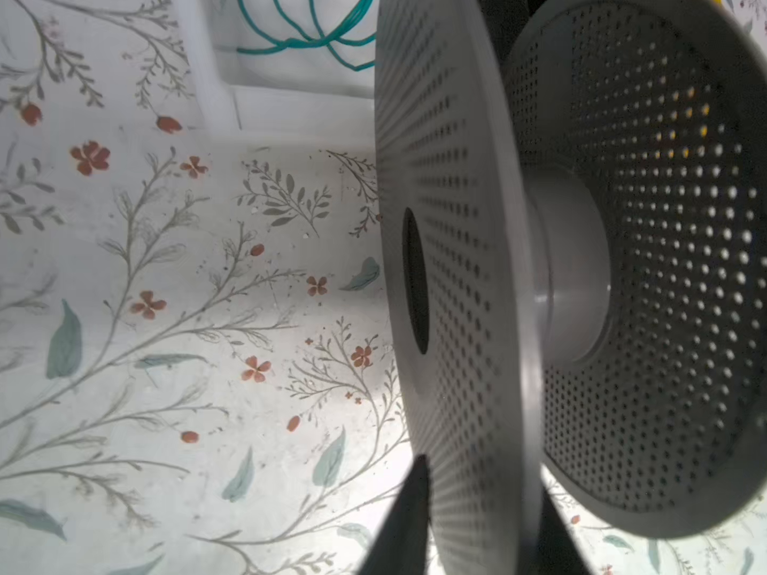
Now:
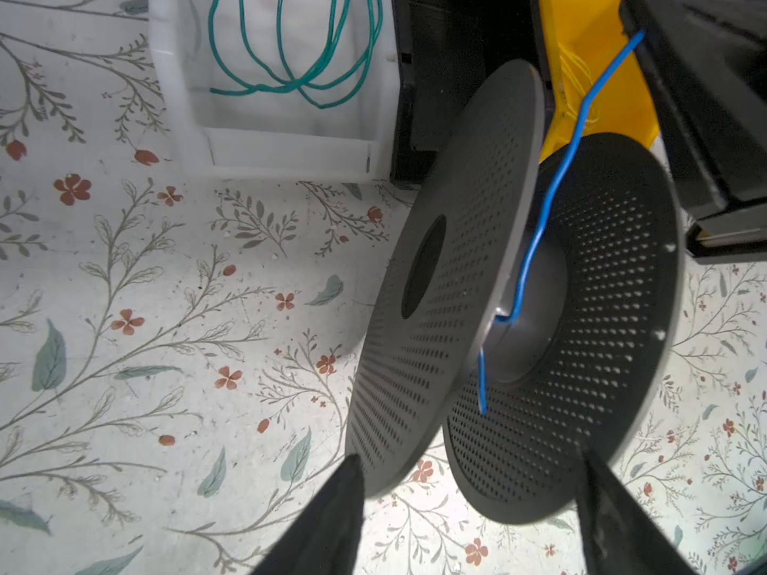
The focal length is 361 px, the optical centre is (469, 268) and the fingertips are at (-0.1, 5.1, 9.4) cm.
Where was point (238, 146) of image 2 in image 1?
[267, 109]
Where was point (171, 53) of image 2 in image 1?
out of view
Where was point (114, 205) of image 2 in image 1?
[134, 176]
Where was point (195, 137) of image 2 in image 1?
[220, 96]
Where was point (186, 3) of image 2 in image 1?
out of view
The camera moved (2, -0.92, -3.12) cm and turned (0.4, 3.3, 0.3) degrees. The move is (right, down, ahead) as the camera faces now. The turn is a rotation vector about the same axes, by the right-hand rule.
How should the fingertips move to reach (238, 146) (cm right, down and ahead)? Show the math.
Same point in image 1: (267, 109)
Lens distortion: small
With the camera's turn undone = (267, 109) rotated by (-0.4, -3.3, -0.3) degrees = (239, 108)
Shift in y = 108 − 146 = -38 px
Pixels from centre = 108 − 268 = -160 px
Depth = (focal length × move down − pixels from centre × move ahead) / shift = (361 × (-0.92) − (-160) × (-3.12)) / (-38) = (-332.12 − 499.2) / (-38) = -831.32 / (-38) = 21.9 cm
Right of the camera ≈ -14.1 cm
Down from the camera ≈ -6.9 cm
From the fingertips = (right, down, depth) − fingertips = (-14.1, -6.9, 21.9) − (-0.1, 5.1, 9.4) = (-14.0, -12.0, 12.5) cm
Between the fingers? no
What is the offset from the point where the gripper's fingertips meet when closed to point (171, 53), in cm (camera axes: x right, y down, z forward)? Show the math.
Same point in image 1: out of view, so can't triangulate
Estimated depth ≈ 17.7 cm
Right of the camera ≈ -14.7 cm
Down from the camera ≈ -9.9 cm
From the fingertips = (right, down, depth) − fingertips = (-14.7, -9.9, 17.7) − (-0.1, 5.1, 9.4) = (-14.6, -15.0, 8.3) cm
Between the fingers? no
